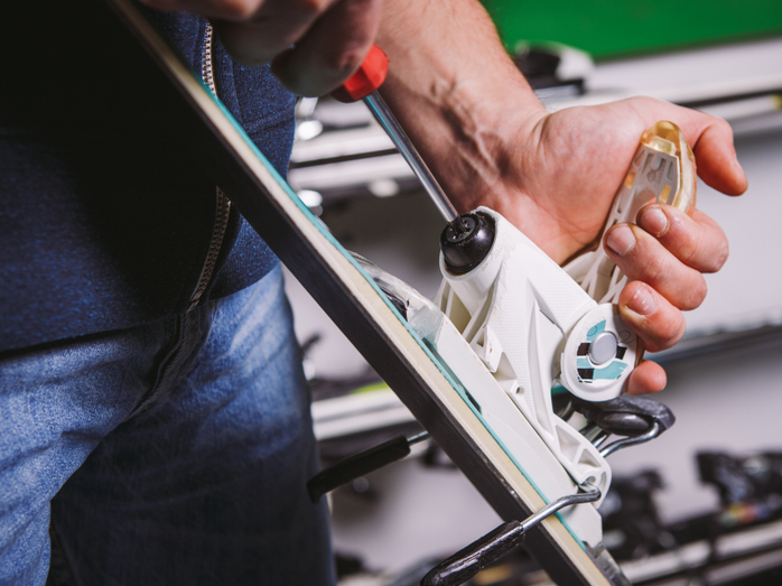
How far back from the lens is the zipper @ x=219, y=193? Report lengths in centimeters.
roughly 63.1cm
